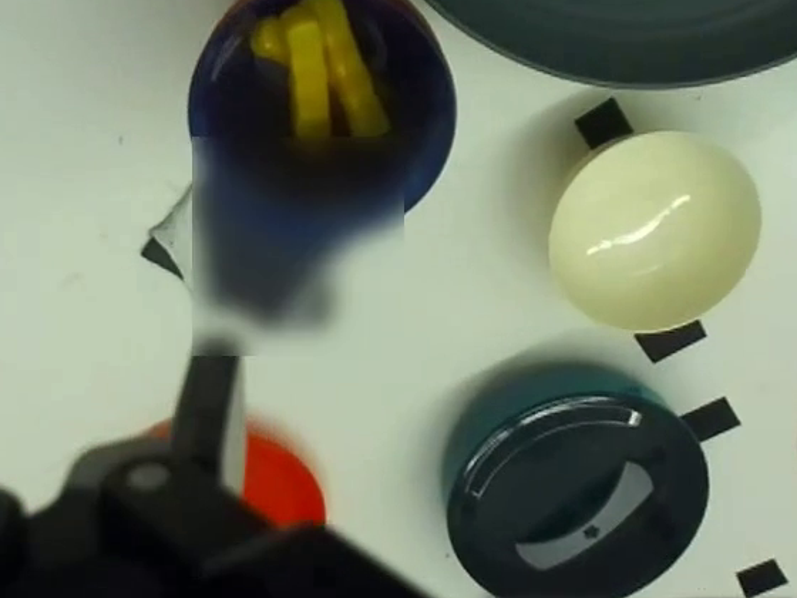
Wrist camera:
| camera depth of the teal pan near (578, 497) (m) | 0.445 |
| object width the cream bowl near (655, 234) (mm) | 79 |
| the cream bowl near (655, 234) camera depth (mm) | 414 |
